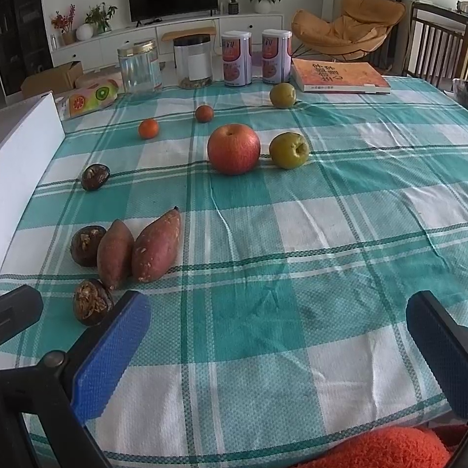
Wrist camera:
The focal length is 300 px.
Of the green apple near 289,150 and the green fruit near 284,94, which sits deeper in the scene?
The green fruit.
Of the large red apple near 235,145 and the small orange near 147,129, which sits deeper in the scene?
The small orange.
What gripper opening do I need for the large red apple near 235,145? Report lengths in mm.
About 64 mm.
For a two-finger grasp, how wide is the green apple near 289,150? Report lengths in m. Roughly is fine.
About 0.05 m.
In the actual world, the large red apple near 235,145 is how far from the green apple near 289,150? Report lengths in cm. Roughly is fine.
About 7 cm.
